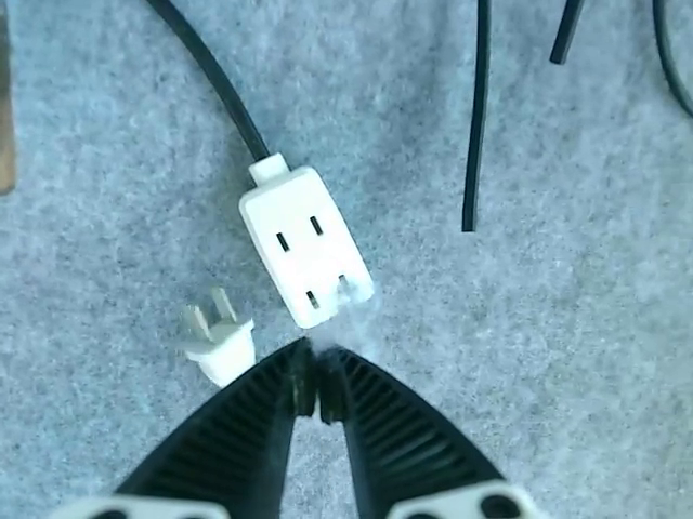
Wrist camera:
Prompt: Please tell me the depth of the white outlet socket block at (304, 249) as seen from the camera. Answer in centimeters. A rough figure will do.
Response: ~16cm

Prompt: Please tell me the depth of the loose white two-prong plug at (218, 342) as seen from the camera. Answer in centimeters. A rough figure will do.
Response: ~17cm

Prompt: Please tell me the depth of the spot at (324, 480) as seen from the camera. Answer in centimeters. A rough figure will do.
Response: ~20cm

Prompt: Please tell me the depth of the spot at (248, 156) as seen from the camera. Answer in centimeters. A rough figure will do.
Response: ~16cm

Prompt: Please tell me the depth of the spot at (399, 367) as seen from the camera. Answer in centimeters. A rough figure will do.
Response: ~20cm

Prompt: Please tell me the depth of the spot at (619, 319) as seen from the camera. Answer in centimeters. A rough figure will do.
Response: ~22cm

